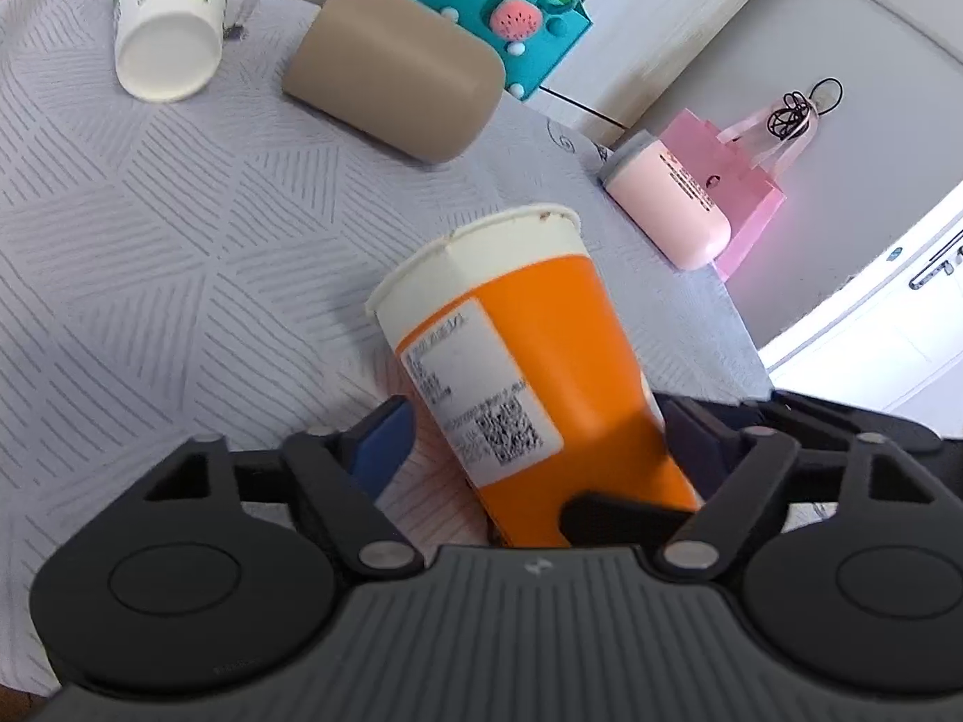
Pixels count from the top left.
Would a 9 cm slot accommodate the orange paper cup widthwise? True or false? True.
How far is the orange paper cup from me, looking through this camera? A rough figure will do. The orange paper cup sits about 14 cm away.
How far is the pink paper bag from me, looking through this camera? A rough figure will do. 86 cm or so.
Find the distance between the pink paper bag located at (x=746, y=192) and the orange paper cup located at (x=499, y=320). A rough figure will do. Approximately 83 cm.
